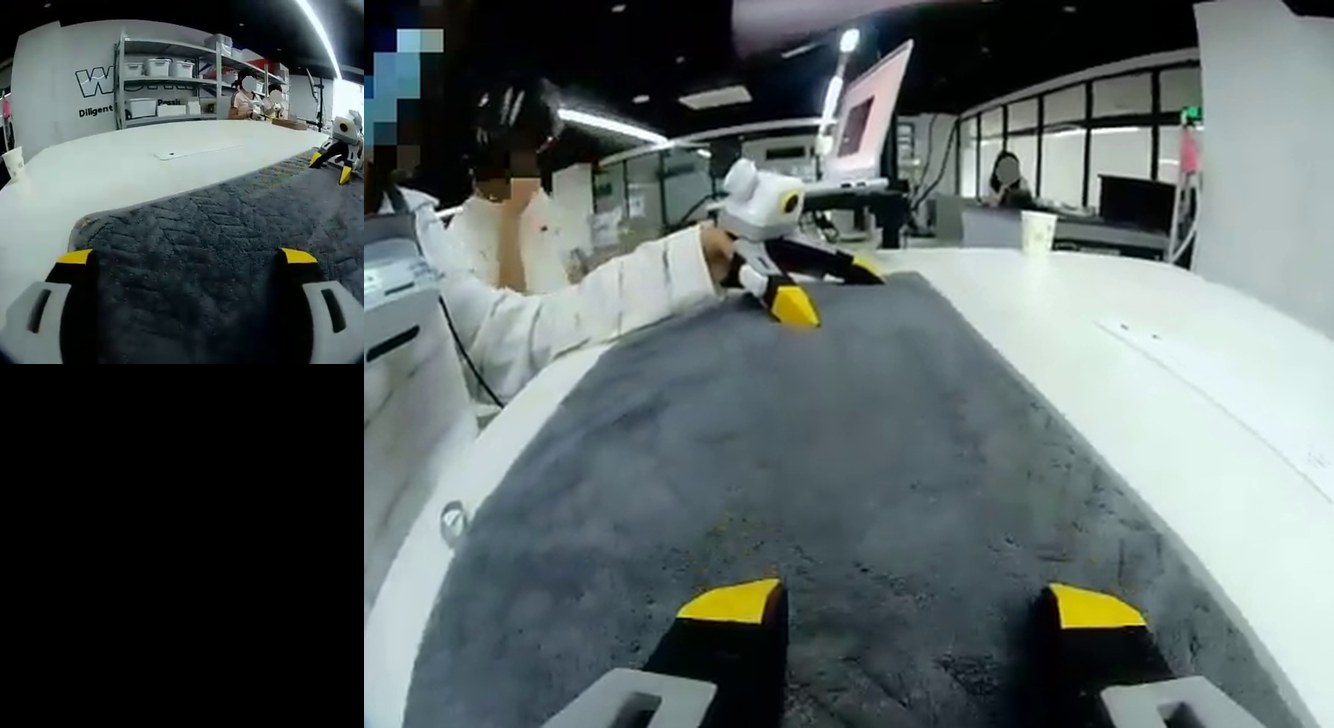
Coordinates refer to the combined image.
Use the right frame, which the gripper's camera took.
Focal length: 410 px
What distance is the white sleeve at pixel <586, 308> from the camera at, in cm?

About 38.2 centimeters.

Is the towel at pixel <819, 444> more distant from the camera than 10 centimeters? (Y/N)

Y.

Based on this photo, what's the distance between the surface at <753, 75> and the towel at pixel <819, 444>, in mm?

About 5867 millimeters.

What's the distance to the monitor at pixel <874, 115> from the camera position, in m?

About 0.594 meters.

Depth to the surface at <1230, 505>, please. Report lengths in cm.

About 12.0 centimeters.

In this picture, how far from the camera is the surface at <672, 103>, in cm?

About 477.9 centimeters.

